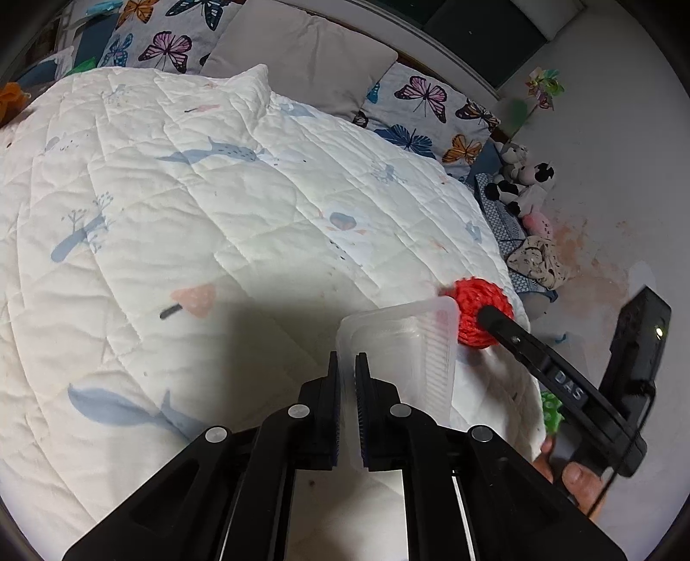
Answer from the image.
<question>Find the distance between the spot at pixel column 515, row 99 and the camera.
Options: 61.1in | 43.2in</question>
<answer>43.2in</answer>
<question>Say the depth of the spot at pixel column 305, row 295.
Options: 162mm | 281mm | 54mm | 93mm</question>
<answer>162mm</answer>
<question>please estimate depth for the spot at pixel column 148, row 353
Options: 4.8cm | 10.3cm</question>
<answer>10.3cm</answer>
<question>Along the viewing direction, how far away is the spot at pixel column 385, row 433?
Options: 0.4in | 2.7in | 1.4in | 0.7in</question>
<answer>2.7in</answer>
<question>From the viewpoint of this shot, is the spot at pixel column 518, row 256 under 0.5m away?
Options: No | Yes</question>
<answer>No</answer>
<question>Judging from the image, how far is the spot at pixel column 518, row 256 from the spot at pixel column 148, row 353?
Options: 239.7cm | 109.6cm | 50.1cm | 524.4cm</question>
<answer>109.6cm</answer>
